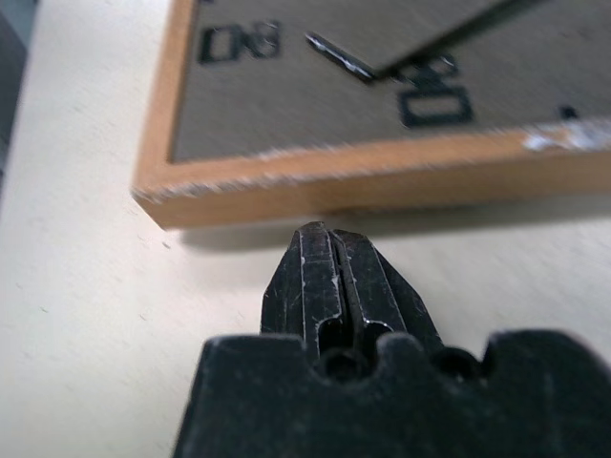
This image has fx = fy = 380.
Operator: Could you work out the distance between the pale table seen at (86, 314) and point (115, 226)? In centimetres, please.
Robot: 3.0 cm
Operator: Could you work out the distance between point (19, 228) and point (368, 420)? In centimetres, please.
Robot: 14.1 cm
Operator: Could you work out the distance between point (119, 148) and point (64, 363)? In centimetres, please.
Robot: 7.7 cm
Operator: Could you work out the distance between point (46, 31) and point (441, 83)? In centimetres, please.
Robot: 19.3 cm
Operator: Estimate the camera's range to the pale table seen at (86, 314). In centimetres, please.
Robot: 11.7 cm
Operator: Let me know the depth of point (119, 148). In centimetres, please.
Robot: 14.2 cm
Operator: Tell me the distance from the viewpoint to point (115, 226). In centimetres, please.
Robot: 12.9 cm
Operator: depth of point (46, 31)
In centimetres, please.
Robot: 18.7 cm
